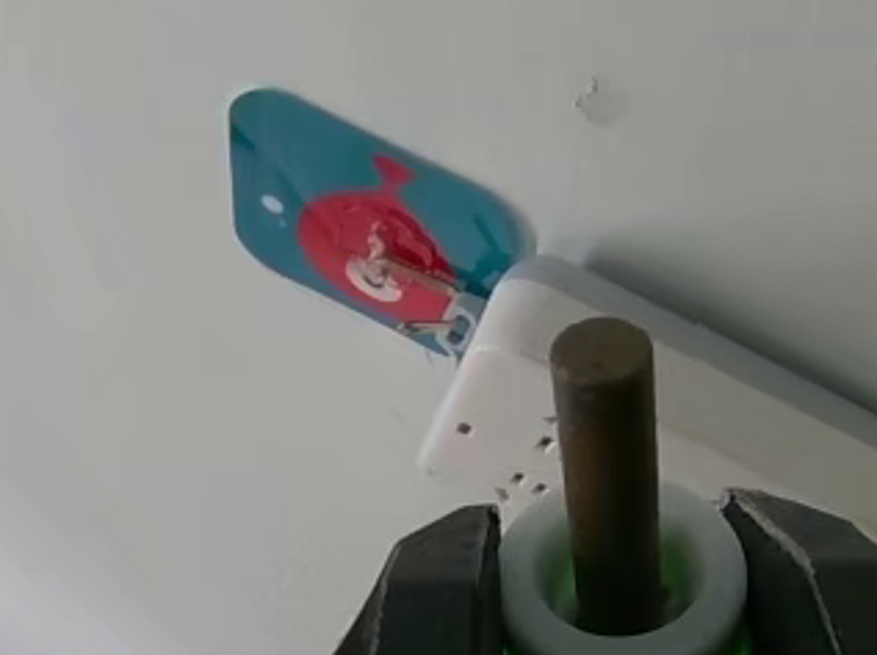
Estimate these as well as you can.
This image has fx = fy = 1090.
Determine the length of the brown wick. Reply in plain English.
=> It measures roughly 1.0 in.
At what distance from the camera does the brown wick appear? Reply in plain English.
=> Its depth is about 3.1 in.
